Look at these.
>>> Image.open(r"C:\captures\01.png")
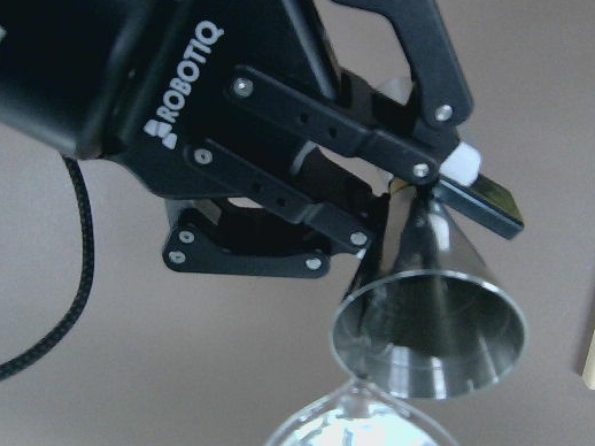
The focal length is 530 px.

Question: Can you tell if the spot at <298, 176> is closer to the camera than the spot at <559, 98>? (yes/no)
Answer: Yes.

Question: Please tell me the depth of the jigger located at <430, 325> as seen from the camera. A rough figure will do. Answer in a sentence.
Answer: The photo places the jigger located at <430, 325> at a depth of 16 cm.

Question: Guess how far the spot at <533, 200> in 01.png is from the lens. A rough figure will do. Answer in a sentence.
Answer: Seen from the camera, the spot at <533, 200> in 01.png lies at a depth of 41 cm.

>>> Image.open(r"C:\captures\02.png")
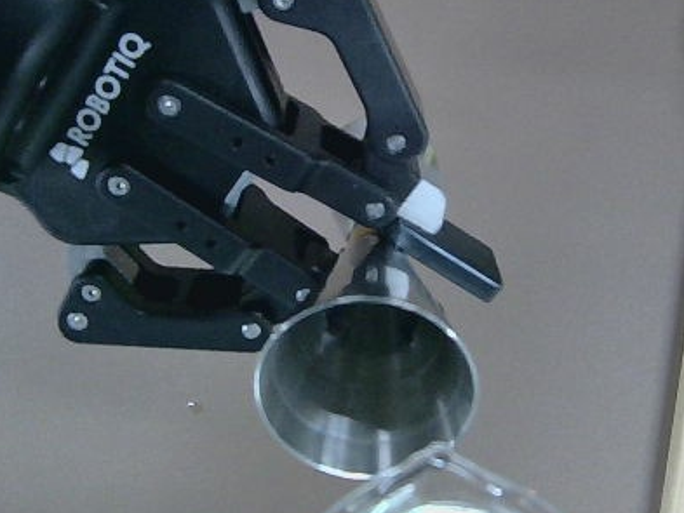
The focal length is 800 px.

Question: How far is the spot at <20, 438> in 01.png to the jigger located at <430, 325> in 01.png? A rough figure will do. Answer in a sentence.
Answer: The distance separating the spot at <20, 438> in 01.png and the jigger located at <430, 325> in 01.png is roughly 59 cm.

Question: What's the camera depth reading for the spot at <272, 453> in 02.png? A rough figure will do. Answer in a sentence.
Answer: The depth at the spot at <272, 453> in 02.png is 50 cm.

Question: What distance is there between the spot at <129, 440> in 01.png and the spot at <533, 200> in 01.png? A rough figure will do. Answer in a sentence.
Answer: The real-world distance between the spot at <129, 440> in 01.png and the spot at <533, 200> in 01.png is approximately 46 cm.

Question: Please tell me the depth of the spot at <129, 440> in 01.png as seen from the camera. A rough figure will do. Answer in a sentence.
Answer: The depth at the spot at <129, 440> in 01.png is 56 cm.

